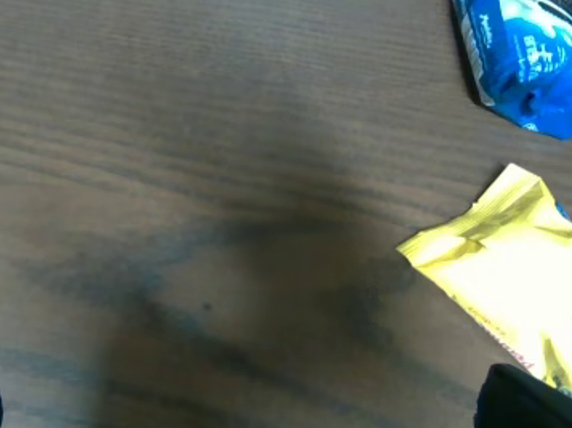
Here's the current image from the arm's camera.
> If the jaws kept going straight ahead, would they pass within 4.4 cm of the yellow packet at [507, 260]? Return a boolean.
false
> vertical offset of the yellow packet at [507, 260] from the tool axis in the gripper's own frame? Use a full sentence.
For the arm to point straight at the yellow packet at [507, 260], its up/down shift in the gripper frame is 1.0 in down.
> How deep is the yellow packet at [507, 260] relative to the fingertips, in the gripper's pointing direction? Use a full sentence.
The fingertips would draw even with the yellow packet at [507, 260] after a forward move of 3.4 in.
